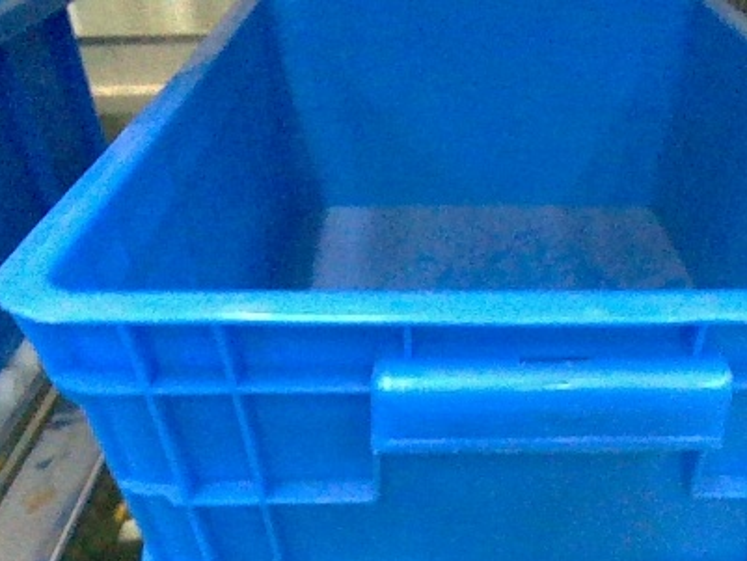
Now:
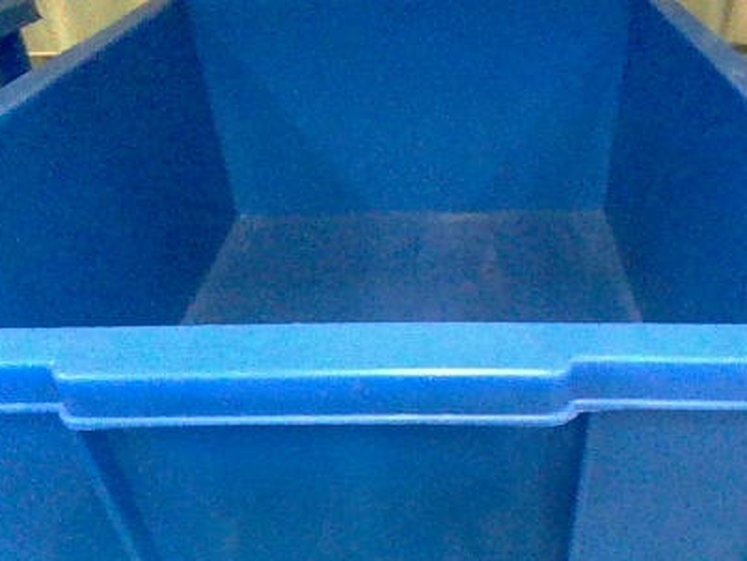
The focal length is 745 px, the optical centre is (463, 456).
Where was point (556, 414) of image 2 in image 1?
moved
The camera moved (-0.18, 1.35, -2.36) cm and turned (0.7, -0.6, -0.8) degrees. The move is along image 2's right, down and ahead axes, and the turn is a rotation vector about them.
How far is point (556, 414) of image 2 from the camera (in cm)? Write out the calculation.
Match in image 1: it moved, so can't triangulate
Estimated depth ≈ 17.0 cm
